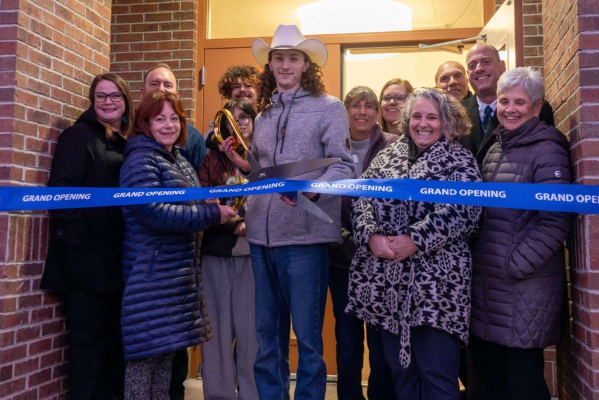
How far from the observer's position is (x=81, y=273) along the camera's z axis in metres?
3.43

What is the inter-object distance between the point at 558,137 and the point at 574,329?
1.04 metres

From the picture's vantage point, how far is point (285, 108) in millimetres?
3447

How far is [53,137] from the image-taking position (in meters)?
3.74

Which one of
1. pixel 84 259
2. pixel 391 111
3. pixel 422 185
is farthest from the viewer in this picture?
pixel 391 111

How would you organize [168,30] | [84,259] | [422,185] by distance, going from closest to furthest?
[422,185]
[84,259]
[168,30]

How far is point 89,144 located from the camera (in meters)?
3.55

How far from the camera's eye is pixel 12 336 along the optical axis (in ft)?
11.1

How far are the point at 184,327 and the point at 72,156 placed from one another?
4.02 ft

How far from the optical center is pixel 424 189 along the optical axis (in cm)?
285

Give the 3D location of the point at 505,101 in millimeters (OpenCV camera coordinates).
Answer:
(1133, -538, 3219)

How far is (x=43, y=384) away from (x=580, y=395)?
3090 millimetres

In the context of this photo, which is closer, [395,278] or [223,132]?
[395,278]

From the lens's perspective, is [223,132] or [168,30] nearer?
[223,132]

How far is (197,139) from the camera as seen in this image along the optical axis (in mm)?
4188

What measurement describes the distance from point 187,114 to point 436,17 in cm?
249

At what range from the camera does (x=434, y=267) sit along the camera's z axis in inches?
115

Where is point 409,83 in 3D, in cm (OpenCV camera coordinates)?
(82, -87, 438)

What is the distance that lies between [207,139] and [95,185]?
875mm

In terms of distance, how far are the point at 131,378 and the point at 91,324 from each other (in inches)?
18.0

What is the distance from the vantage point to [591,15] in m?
3.06

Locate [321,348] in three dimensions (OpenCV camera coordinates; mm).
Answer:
(124, 831, 3281)
